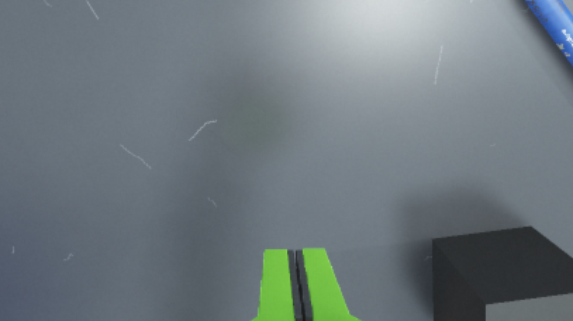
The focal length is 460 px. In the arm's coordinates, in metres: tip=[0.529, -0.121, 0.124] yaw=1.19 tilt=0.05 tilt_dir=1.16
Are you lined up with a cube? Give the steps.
Cube: pixel (520, 316)
Going straight down, the gripper lands at: (274, 185)
Offset right in the picture ≈ 0.092 m
Offset up in the picture ≈ -0.038 m
Picture right, in the arm's axes = (cos(yaw), sin(yaw)) = (cos(1.19), sin(1.19)) = (0.372, 0.928)
Picture up, in the arm's axes = (-sin(yaw), cos(yaw)) = (-0.928, 0.372)
Move = offset right × picture right + offset up × picture up = 0.092 × (0.372, 0.928) + (-0.038) × (-0.928, 0.372) = (0.069, 0.071) m
Goal = tip + move = (0.529, -0.121) + (0.069, 0.071) = (0.598, -0.050) m
Distance to move = √(0.069² + 0.071²) = 0.099 m
Lined up (within 0.02 m)? 0.099 ≥ 0.02, so no
